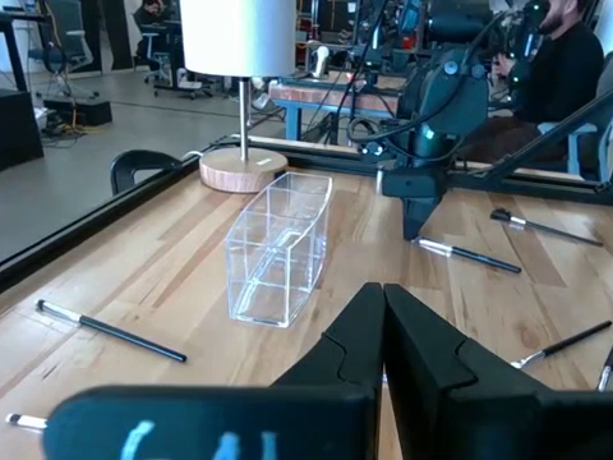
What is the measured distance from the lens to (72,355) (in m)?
0.327

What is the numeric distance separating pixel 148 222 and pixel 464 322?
15.29 inches

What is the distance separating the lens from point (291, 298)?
0.398 m

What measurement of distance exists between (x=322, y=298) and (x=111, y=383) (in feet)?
0.605

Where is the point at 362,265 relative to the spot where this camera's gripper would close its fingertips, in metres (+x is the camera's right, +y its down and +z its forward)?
(0.041, 0.019, 0.351)

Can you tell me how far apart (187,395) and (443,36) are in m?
0.446

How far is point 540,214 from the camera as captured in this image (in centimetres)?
61.1

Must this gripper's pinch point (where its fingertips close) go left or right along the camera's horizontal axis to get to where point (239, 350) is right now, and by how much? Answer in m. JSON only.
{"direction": "left", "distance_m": 0.074}

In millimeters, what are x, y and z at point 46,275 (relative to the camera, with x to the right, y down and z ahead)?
(-248, 44, 423)

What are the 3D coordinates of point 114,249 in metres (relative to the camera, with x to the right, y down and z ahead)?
(-0.207, 0.022, 0.472)

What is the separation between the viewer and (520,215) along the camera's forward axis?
60.3cm

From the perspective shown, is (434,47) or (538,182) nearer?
(434,47)

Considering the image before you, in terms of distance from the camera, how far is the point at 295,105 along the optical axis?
5.604ft

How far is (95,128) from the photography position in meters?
3.941

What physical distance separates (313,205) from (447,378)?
1.793 ft

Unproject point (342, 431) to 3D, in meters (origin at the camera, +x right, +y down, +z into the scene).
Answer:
(0.003, 0.017, 0.035)

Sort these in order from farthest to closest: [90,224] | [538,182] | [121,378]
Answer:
[538,182]
[90,224]
[121,378]

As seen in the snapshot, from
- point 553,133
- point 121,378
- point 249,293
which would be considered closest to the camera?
point 121,378

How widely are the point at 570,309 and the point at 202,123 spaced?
4083mm

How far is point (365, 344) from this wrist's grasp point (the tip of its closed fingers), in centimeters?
4.0

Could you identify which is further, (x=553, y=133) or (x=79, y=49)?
(x=79, y=49)

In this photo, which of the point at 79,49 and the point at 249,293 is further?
the point at 79,49

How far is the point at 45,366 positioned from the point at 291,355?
17.8cm

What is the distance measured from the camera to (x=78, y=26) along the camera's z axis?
4.290 metres

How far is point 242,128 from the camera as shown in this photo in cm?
66.6

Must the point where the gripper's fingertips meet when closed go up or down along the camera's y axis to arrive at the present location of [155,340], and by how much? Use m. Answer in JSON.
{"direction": "down", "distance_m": 0.068}

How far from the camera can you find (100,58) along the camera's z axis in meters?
4.594
